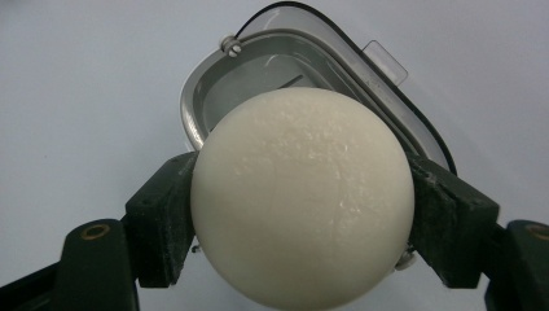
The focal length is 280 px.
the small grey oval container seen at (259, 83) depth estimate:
160mm
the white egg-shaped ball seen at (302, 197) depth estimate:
74mm
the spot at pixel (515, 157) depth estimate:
151mm
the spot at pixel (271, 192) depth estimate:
75mm
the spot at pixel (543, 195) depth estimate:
145mm
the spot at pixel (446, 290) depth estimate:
145mm
